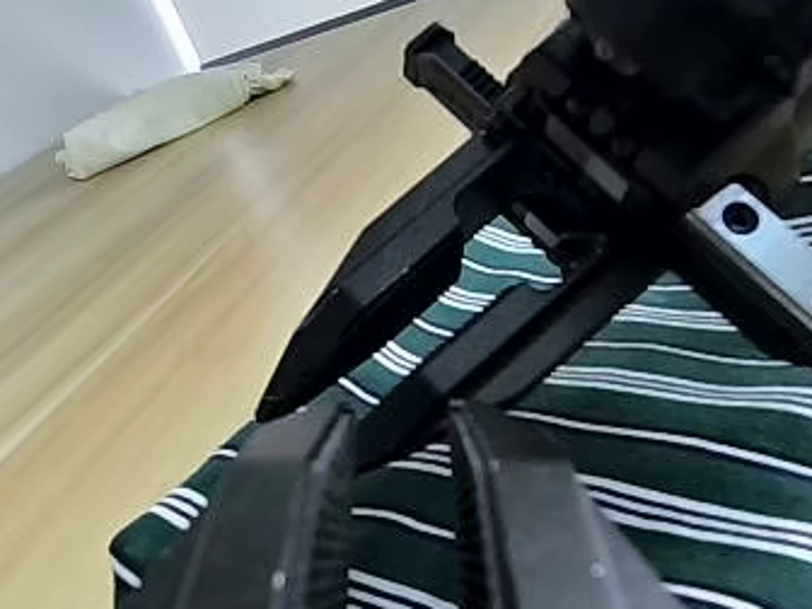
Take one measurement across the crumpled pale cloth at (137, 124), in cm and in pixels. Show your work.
Real size ~ 19.7 cm
Endpoints: (56, 161), (262, 69)
Size in the image = sqrt((262 - 56)**2 + (161 - 69)**2) = 226 px
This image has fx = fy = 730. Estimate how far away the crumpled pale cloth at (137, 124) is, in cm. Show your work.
Distance from the camera = focal length * real size / size in the image = 730 * 19.7 / 226 = 63.6 cm
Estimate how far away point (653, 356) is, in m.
0.201
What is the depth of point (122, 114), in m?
0.652
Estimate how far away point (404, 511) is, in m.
0.184
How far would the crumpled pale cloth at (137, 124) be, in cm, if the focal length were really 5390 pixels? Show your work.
Distance from the camera = focal length * real size / size in the image = 5390 * 19.7 / 226 = 469.8 cm
